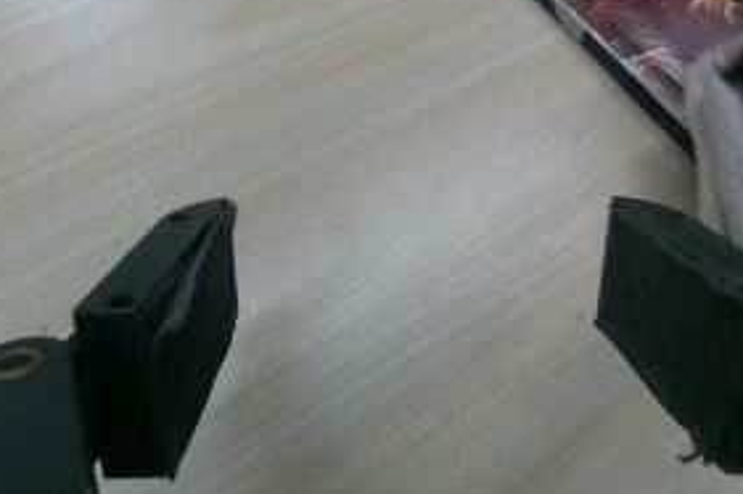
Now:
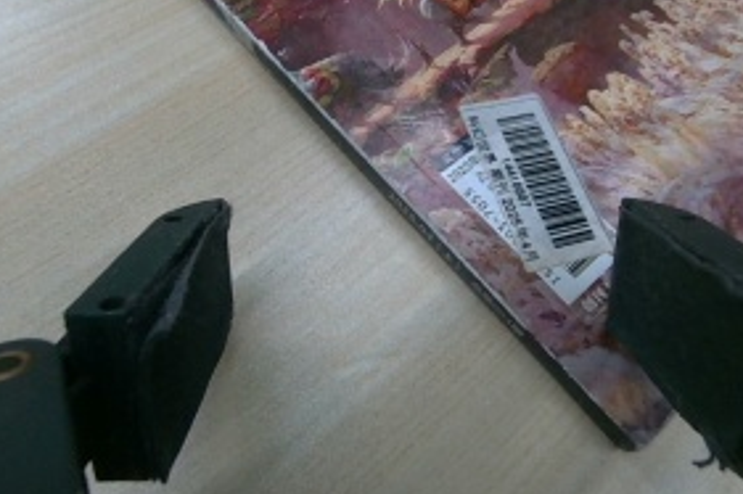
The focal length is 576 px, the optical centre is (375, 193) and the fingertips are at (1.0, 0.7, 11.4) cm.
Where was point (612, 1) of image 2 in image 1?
out of view
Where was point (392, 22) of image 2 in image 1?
[705, 25]
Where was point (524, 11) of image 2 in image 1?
out of view
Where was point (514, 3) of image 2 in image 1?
out of view
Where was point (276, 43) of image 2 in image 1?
[608, 34]
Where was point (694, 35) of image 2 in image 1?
out of view
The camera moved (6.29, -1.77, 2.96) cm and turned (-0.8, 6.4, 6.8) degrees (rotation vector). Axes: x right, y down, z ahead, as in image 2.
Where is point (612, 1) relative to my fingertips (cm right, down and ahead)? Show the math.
In image 1: out of view, so can't triangulate
Depth by eye ≈ 14.6 cm
Right of the camera = (x - centre x) × depth / focal length = (612 - 375) × 14.6 / 576 = 6.0 cm
Down from the camera = (y - centre y) × depth / focal length = (1 - 193) × 14.6 / 576 = -4.9 cm
From the fingertips = (right, down, depth) - fingertips = (6.0, -4.9, 14.6) - (1.0, 0.7, 11.4) = (5.0, -5.6, 3.2) cm
Between the fingers? no
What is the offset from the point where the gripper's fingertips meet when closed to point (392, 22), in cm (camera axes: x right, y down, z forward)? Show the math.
In image 1: (705, 25)
Lens distortion: small
With the camera's turn undone = (705, 25) rotated by (0.8, -6.4, -6.8) degrees = (605, -7)
Shift in x = 605 - 392 = 213 px
Pixels from centre = 605 - 375 = 230 px
Depth = (focal length × move right - pixels from centre × move ahead) / shift = (576 × 6.29 - 230 × 2.96) / 213 = (3623.04 - 680.8) / 213 = 2942.24 / 213 = 13.8 cm
Right of the camera = (x - centre x) × depth / focal length = (392 - 375) × 13.8 / 576 = 0.4 cm
Down from the camera = (y - centre y) × depth / focal length = (22 - 193) × 13.8 / 576 = -4.1 cm
From the fingertips = (right, down, depth) - fingertips = (0.4, -4.1, 13.8) - (1.0, 0.7, 11.4) = (-0.6, -4.8, 2.4) cm
Between the fingers? no
